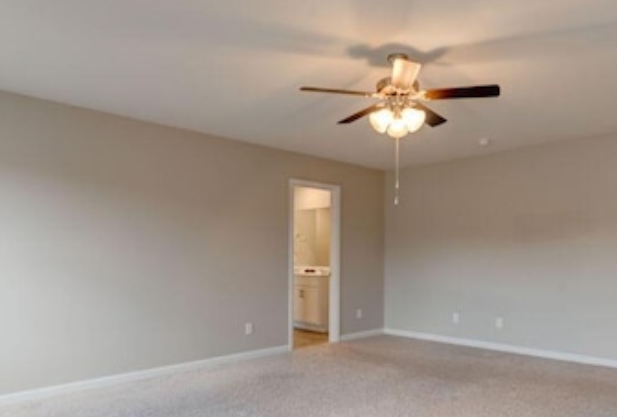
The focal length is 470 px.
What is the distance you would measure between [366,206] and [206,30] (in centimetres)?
430

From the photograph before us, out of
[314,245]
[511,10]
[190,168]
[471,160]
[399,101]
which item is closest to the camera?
[511,10]

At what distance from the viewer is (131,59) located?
346 cm

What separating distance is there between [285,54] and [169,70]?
939 millimetres

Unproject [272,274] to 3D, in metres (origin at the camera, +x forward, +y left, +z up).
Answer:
(5.74, 0.39, -0.82)

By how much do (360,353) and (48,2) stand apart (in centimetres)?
441

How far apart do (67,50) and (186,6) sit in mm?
1123

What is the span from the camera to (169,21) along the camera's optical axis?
2.89 m

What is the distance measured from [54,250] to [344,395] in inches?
109

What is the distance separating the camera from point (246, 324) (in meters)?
5.47

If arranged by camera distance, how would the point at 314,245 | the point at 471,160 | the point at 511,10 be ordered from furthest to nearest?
1. the point at 314,245
2. the point at 471,160
3. the point at 511,10

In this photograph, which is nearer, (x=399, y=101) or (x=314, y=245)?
(x=399, y=101)

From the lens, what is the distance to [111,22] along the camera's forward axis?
2.97 m

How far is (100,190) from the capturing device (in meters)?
4.62

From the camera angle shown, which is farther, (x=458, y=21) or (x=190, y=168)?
(x=190, y=168)

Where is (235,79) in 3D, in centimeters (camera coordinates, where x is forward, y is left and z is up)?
(370, 51, 93)

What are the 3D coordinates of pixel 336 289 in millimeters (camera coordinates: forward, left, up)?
(6404, -423, -1125)

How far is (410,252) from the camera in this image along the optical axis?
675 centimetres

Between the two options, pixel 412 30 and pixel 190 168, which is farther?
pixel 190 168

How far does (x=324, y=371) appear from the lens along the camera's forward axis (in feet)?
15.5

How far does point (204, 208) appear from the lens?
207 inches

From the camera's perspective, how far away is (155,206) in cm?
493

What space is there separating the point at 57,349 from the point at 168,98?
7.71 ft
